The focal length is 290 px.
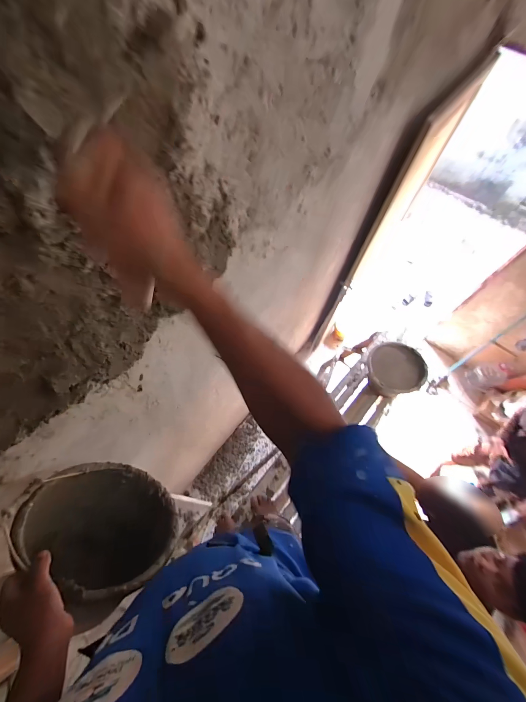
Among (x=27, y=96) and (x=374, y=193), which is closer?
(x=27, y=96)

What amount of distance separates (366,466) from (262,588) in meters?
0.14

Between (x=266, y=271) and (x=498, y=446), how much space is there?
1453 millimetres

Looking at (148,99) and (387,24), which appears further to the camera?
(387,24)

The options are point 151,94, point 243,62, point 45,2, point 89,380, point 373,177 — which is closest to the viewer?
point 45,2

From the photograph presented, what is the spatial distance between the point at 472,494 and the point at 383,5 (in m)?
2.01

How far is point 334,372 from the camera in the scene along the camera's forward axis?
193.9 cm

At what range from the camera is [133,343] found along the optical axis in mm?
609

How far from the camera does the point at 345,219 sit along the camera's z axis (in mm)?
1322

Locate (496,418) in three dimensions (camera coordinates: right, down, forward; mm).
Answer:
(1576, 453, 1974)

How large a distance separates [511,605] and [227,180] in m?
1.40

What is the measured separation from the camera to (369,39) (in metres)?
0.60

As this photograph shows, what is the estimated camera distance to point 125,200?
231mm

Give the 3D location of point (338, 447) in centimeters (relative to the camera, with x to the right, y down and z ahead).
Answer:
(7.0, 8.9, 27.0)

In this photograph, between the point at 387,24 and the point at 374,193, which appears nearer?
the point at 387,24

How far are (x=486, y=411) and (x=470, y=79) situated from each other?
192.1 centimetres

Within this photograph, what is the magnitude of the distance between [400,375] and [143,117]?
1315 mm

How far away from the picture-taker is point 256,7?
40.0cm

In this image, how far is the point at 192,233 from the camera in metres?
0.56

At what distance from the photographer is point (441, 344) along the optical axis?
2.37m

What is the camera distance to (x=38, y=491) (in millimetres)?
542

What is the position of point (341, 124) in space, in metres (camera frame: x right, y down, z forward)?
(0.199, -0.570, 0.736)

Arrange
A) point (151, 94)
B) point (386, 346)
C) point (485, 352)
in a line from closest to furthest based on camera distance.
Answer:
point (151, 94)
point (386, 346)
point (485, 352)
